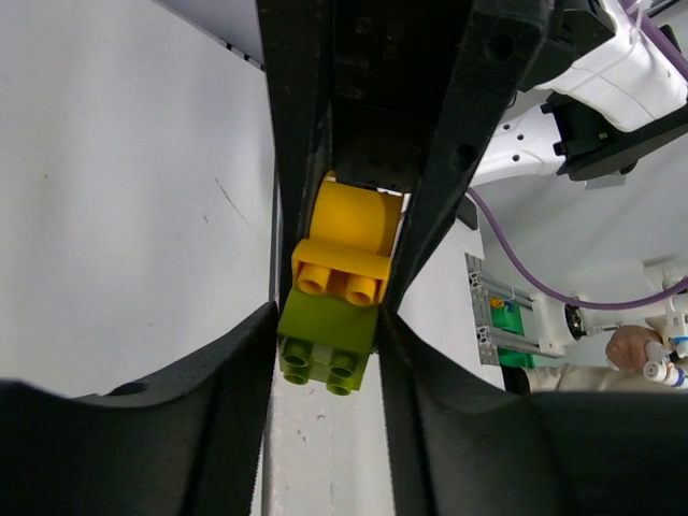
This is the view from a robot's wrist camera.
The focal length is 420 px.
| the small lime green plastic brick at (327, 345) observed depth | 13.5 centimetres. |
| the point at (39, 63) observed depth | 39.8 centimetres. |
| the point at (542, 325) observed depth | 104.3 centimetres. |
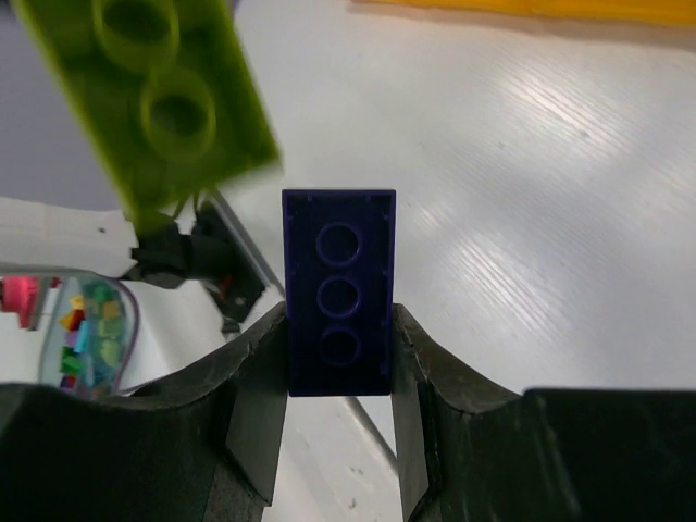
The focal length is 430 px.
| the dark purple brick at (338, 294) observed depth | 12.6 centimetres. |
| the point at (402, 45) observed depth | 42.3 centimetres. |
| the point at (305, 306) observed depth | 12.6 centimetres. |
